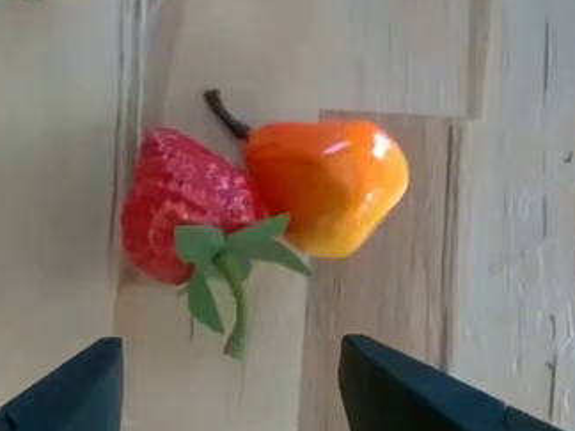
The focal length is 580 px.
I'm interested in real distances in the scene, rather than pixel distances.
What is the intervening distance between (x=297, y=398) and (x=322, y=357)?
0.013 meters

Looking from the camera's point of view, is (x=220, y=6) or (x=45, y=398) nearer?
(x=45, y=398)

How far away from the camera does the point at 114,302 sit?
13.8 cm

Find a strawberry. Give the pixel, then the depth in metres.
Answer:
(180, 204), 0.113 metres

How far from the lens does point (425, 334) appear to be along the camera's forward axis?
6.37 inches

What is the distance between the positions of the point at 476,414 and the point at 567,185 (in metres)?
0.111

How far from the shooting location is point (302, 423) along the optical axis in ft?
0.507

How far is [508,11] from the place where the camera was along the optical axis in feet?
0.528

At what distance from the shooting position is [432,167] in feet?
0.519

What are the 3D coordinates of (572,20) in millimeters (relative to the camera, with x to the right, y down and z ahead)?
(71, -50, 166)

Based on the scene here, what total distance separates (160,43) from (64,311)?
0.226ft

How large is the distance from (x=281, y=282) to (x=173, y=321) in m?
0.030

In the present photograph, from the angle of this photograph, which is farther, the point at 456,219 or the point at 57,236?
the point at 456,219

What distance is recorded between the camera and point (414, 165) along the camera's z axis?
0.157 metres

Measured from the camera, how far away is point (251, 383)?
14.9 cm

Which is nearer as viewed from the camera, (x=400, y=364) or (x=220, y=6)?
(x=400, y=364)

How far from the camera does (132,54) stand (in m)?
0.135

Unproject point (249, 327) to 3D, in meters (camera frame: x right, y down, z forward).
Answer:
(-0.010, 0.029, 0.148)
